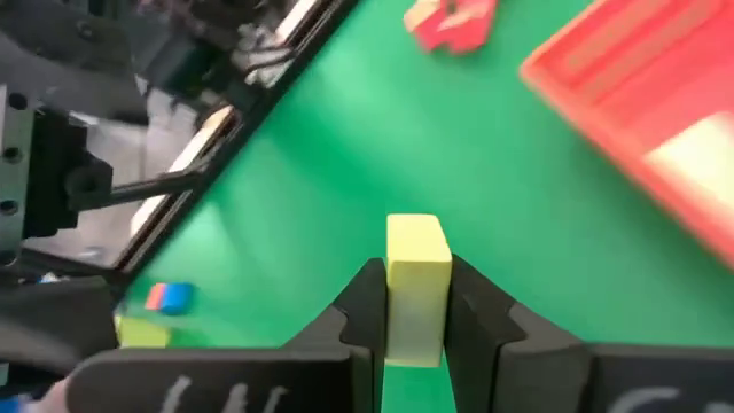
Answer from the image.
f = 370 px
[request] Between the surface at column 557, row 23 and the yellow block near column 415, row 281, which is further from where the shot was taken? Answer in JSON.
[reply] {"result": "surface at column 557, row 23"}
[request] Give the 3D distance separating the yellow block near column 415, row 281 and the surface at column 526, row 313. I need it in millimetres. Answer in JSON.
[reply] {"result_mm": 23}
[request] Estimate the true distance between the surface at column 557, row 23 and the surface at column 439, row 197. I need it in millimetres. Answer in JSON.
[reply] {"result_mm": 148}
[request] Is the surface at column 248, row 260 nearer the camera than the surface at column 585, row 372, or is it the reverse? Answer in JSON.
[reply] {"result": "surface at column 585, row 372"}
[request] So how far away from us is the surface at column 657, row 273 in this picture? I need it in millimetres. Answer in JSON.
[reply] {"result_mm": 169}
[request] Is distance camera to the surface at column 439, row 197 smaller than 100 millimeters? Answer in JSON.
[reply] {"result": false}
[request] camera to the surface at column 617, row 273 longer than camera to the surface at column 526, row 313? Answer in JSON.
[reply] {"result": true}
